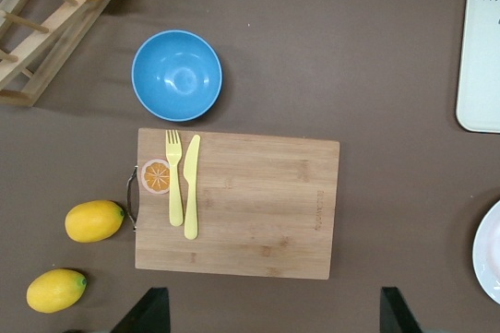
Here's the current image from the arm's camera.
### How far does the arm still need to advance before the fingertips are even with the wooden cutting board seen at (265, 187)? A rough figure will do.
Close to 43 cm.

### Is the wooden cutting board to the gripper's left or to its right?
Confirmed: left.

